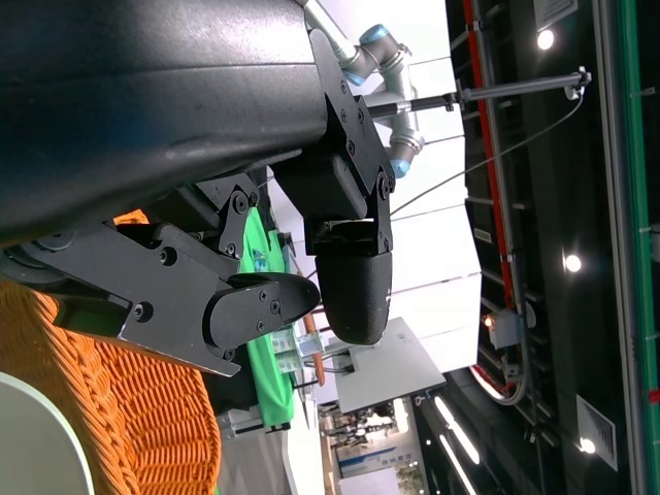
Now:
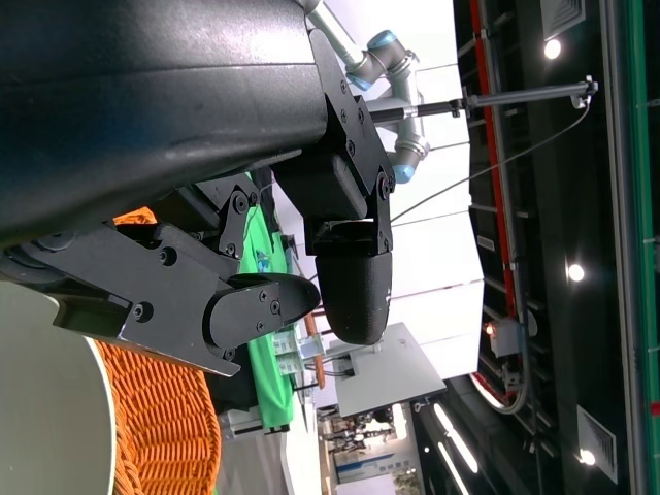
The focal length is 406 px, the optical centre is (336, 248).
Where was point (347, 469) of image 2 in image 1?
[349, 464]
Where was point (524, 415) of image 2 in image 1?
[524, 405]
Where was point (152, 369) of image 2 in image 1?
[149, 373]
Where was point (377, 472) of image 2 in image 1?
[380, 466]
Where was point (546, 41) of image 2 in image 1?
[538, 32]
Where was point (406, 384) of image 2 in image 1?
[406, 378]
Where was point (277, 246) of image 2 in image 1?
[274, 245]
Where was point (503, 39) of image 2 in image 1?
[496, 31]
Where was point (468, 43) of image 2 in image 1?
[461, 36]
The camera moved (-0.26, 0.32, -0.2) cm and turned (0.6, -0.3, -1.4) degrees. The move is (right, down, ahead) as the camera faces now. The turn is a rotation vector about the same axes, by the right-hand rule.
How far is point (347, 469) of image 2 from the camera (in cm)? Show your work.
Match in image 1: (349, 464)
Lens distortion: small
Corrected for the turn = (349, 464) rotated by (-0.6, 0.3, 1.4) degrees = (346, 470)
Shift in x = 346 - 347 = -1 px, too small to triangulate
Depth by eye ≈ 454.3 cm
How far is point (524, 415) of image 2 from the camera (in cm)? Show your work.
Match in image 1: (524, 405)
Lens distortion: small
Corrected for the turn = (524, 405) rotated by (-0.6, 0.3, 1.4) degrees = (523, 415)
Shift in x = 523 - 524 = -1 px, too small to triangulate
Depth by eye ≈ 451.1 cm
